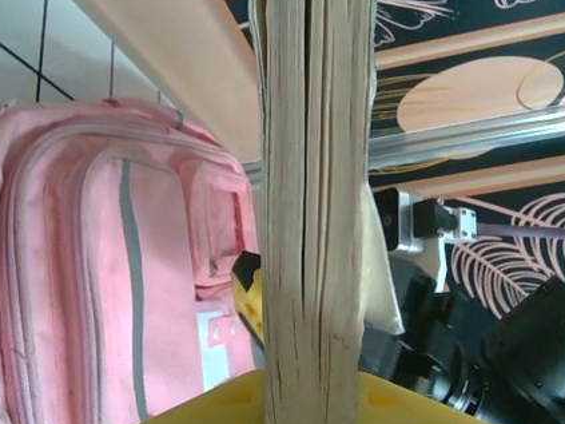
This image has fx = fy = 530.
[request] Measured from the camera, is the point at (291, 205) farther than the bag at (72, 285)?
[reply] nope
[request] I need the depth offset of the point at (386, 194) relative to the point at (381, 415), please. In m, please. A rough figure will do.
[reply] 0.26
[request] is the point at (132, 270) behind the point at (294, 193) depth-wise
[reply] yep
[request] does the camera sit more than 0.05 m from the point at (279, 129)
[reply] yep
